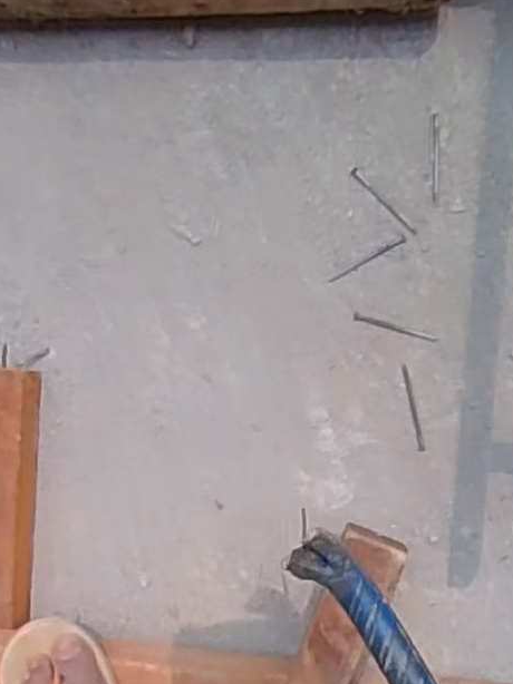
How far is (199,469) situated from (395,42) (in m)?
0.412

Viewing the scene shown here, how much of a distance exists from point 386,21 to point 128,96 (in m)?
0.233

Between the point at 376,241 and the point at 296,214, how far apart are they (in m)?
0.075

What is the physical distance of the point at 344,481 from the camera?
68.7cm

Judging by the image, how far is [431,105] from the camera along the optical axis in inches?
26.45

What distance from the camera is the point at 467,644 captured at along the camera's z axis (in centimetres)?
65.9

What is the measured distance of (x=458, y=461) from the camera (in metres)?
0.666

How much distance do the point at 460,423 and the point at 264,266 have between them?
0.224 m

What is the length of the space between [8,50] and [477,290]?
470 mm

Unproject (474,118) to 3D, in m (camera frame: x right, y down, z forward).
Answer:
(0.188, -0.190, 0.666)

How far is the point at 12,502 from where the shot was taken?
70.1 cm

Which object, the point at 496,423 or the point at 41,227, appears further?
the point at 41,227

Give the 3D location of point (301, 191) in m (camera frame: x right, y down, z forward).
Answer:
(0.041, -0.132, 0.695)

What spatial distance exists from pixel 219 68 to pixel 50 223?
20.3 cm

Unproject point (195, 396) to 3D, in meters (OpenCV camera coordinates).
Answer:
(-0.055, 0.051, 0.715)

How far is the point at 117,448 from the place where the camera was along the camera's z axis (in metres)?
0.727

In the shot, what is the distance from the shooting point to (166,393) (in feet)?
2.363

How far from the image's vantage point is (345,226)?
2.261 feet

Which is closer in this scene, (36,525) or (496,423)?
(496,423)

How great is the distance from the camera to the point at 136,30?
2.373ft
